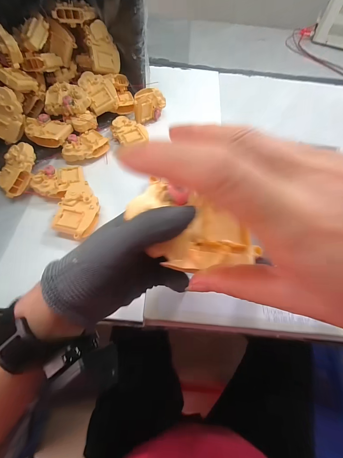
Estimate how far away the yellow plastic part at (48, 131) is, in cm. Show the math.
Endpoints: (24, 127), (73, 131)
True span ≈ 10.3 cm
Span in pixels = √((73 − 24)² + (131 − 127)²) = 49 px
Focal length ≈ 210 px
Distance from the camera = focal length × true span ÷ span in pixels = 210 × 10.3 ÷ 49 = 44.1 cm
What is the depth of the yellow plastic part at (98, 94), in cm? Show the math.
Endpoints: (89, 71), (110, 112)
True span ≈ 10.6 cm
Span in pixels = √((110 − 89)² + (112 − 71)²) = 46 px
Distance from the camera = focal length × true span ÷ span in pixels = 210 × 10.6 ÷ 46 = 48.4 cm
